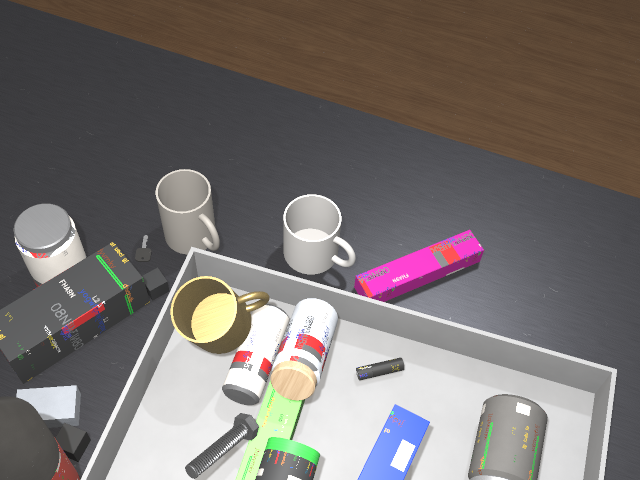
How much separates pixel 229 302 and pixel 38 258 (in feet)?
0.860

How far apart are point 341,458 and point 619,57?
174.9 cm

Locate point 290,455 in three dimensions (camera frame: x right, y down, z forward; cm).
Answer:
(-3.5, 25.4, 98.0)

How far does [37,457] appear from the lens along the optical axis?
855 millimetres

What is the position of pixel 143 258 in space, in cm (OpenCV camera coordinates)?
(-26.5, 2.8, 125.0)

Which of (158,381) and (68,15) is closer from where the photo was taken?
(158,381)

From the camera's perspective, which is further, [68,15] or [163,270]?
[68,15]

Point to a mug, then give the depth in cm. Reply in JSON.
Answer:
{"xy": [213, 314], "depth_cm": 113.9}

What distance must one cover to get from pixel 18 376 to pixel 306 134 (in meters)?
0.594

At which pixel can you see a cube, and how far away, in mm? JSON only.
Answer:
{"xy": [155, 284], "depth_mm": 1194}

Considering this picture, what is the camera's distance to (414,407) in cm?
113.3

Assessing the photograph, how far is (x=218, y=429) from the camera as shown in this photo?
43.53 inches

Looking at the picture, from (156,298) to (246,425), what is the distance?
264mm

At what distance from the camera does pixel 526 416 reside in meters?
1.044

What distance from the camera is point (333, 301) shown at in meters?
1.167

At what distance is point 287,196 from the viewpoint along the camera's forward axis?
1323 millimetres

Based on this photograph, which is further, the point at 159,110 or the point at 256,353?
the point at 159,110

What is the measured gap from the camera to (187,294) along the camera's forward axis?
1.091 meters

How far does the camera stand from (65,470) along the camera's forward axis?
0.949 meters
